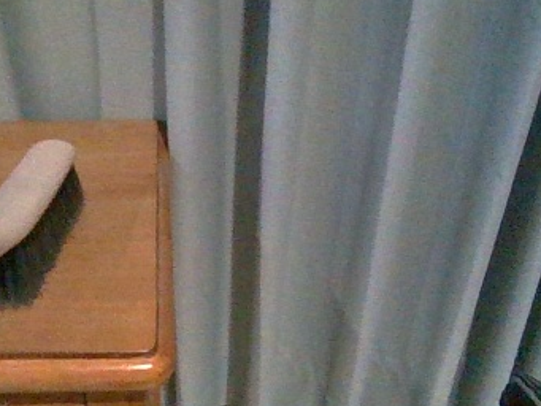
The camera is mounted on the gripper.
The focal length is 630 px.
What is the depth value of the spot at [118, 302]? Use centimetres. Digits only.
40.8
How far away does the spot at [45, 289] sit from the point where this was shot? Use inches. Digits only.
16.3
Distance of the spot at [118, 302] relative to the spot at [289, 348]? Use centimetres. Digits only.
51.0
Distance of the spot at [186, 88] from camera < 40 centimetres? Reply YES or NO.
NO
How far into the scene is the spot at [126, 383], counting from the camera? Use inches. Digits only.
14.2
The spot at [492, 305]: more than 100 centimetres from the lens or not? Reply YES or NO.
NO
